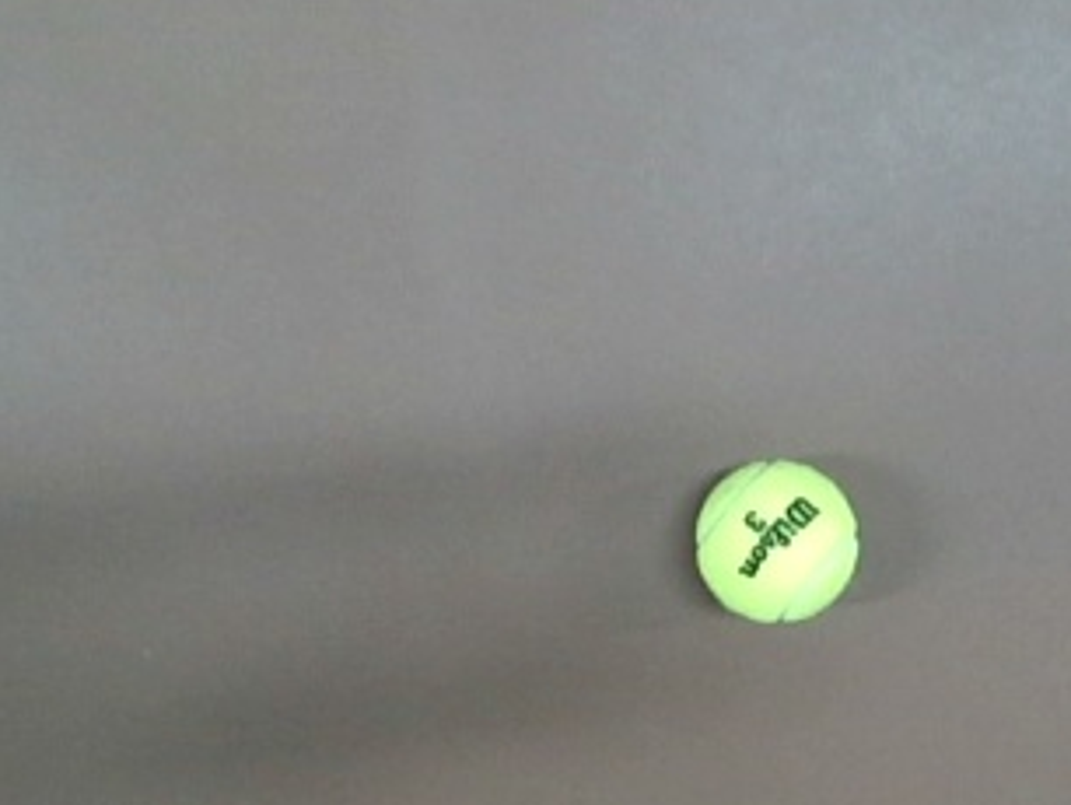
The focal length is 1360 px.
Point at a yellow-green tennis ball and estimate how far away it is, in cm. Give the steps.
Location: (778, 537)
Endpoints: (777, 463), (777, 621)
Apparent size = 621 - 463 = 158 px
Real size ~ 6.4 cm
Distance = focal length * real size / apparent size = 1360 * 6.4 / 158 = 55.1 cm
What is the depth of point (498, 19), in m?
0.57
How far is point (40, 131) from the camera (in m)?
0.58
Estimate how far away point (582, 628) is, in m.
0.61
